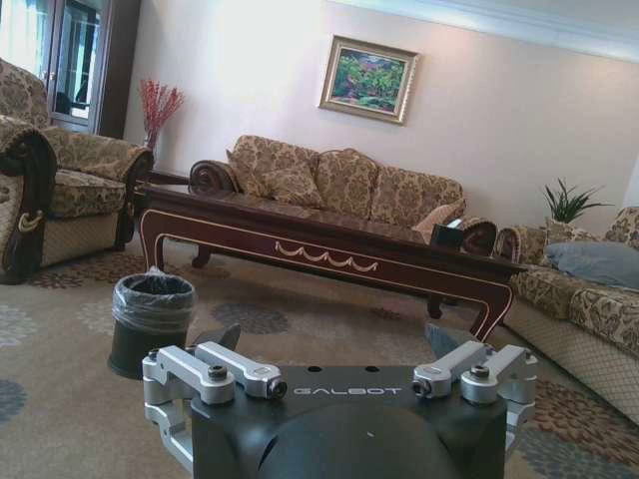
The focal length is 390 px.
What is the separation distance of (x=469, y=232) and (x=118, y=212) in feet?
7.586

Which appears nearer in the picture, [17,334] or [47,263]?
[17,334]

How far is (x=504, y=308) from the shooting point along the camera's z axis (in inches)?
67.72

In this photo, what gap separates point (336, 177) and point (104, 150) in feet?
5.983

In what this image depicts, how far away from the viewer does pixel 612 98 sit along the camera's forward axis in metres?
3.539

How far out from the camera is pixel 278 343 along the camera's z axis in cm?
160.9

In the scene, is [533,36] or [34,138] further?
[533,36]

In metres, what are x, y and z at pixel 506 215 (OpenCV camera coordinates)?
(1.831, -0.259, 3.712)

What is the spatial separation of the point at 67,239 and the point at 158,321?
1.106m

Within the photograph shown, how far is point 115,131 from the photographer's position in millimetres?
3574

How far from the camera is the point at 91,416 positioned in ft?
3.136

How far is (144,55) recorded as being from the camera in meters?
3.645

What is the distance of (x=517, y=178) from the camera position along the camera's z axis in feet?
12.005

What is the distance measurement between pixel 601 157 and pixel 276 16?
3277 mm

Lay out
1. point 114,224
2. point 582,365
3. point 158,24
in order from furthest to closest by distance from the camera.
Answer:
point 158,24, point 114,224, point 582,365

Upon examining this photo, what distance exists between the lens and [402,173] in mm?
3433

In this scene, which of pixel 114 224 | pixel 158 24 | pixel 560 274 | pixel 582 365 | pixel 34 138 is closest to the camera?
pixel 34 138

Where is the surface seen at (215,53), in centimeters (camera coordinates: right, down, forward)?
(-92.4, -175.8, 361.6)

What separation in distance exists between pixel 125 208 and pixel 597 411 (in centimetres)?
259.0

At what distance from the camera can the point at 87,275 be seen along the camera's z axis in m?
1.901

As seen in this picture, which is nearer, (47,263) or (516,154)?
(47,263)

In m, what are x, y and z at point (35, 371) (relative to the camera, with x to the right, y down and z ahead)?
(-0.778, 0.362, 1.080)

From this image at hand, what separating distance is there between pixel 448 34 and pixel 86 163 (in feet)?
10.402
